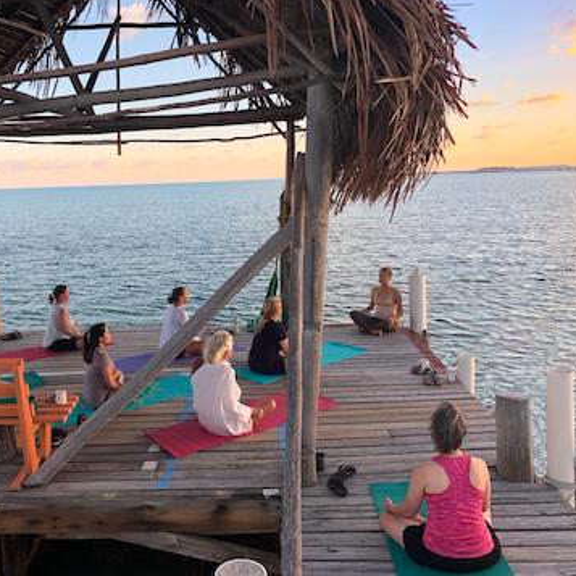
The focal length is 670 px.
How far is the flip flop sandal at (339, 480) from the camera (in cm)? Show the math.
Endpoints: (348, 464), (336, 496)
True size ≈ 24.6 cm
Size in pixels = √((348 - 336)² + (496 - 464)²) = 34 px
Depth = focal length · true size / size in pixels = 670 · 24.6 / 34 = 484.8 cm
